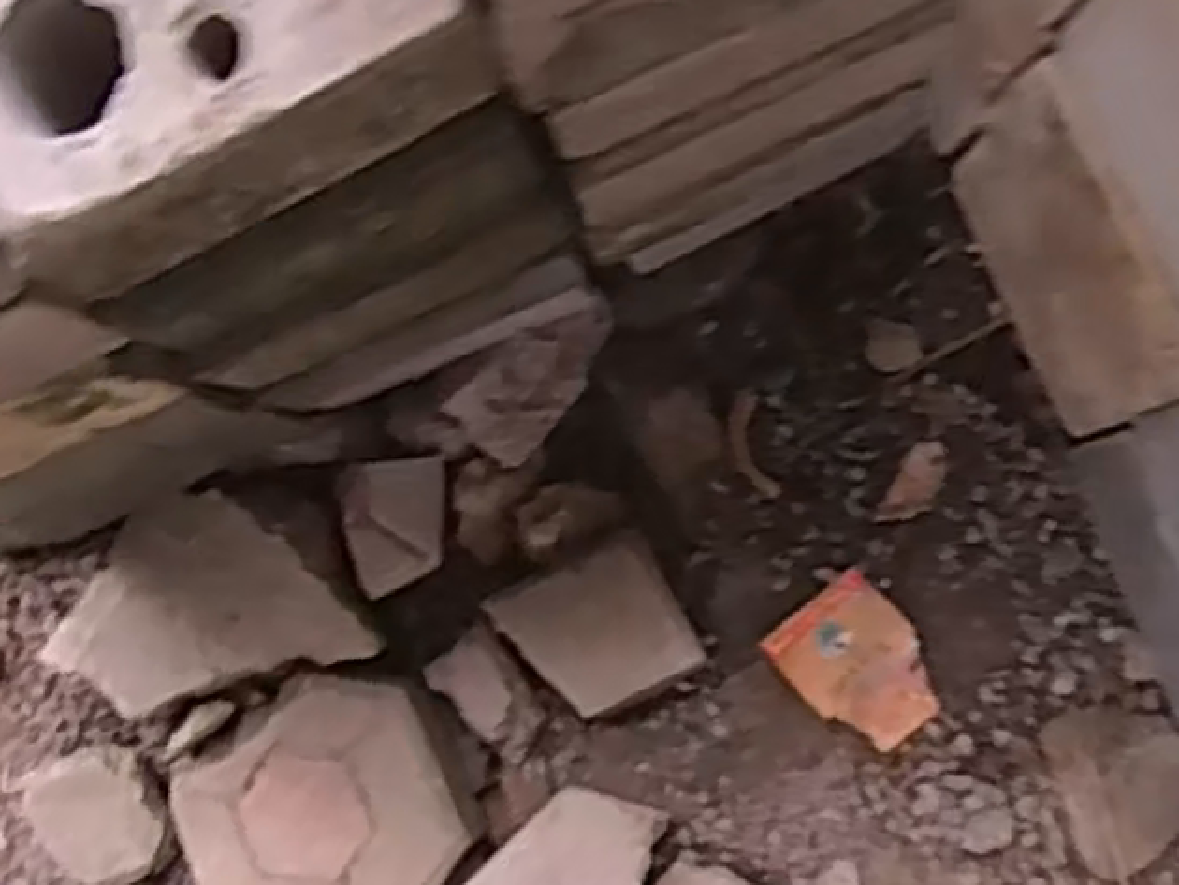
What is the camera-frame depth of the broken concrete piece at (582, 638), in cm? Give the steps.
Edge pixels: (519, 656), (663, 575)
Actual size across the line of sight ≈ 11.4 cm
Apparent size = √((663 − 519)² + (656 − 575)²) = 165 px
Focal length ≈ 1340 px
Depth = focal length × actual size ÷ apparent size = 1340 × 11.4 ÷ 165 = 92.6 cm
